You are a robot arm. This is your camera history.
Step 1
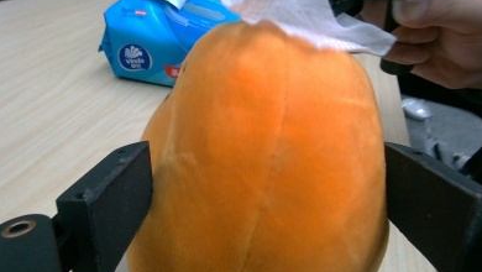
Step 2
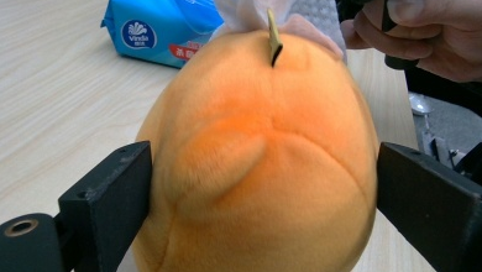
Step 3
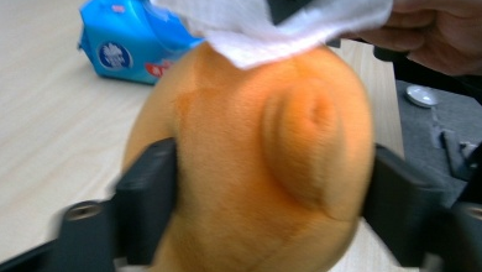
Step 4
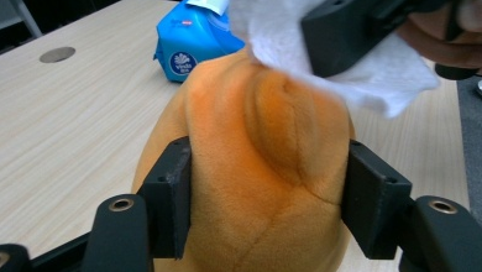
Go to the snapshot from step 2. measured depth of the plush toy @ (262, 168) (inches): 2.8
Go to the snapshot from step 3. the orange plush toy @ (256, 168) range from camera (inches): 3.0
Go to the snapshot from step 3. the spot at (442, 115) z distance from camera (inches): 54.2
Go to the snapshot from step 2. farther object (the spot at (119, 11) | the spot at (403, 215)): spot at (119, 11)
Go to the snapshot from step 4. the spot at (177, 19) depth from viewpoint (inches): 11.6
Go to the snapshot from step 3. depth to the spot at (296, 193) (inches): 2.9
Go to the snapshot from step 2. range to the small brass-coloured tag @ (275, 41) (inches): 3.2
